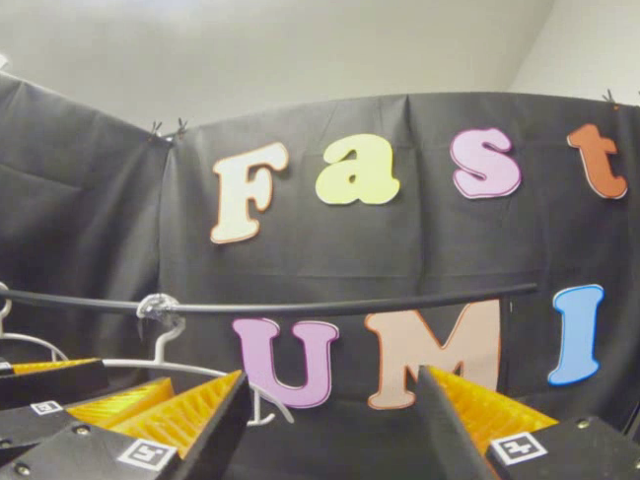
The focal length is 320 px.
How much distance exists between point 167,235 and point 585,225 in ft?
4.21

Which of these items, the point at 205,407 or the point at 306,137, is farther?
the point at 306,137

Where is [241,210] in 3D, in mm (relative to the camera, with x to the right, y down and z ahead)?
(-239, -102, 931)

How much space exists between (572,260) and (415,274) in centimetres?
42.7

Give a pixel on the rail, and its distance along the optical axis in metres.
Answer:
(289,308), 0.357 metres

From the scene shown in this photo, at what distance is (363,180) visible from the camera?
841mm

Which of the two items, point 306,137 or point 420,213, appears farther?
point 306,137

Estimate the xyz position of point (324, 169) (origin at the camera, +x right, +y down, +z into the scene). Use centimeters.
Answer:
(1.4, -23.3, 89.1)

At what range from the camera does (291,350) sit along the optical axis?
757 mm

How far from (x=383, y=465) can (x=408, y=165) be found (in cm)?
93.1

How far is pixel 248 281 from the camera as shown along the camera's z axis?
843mm

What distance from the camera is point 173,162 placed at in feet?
3.68

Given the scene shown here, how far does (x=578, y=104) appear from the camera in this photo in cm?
70.3

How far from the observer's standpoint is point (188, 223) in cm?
98.3

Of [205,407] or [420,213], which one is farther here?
[420,213]

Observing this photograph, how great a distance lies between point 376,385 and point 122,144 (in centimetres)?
118.8

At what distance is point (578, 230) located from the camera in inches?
24.44

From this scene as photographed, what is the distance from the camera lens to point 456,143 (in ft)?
2.63
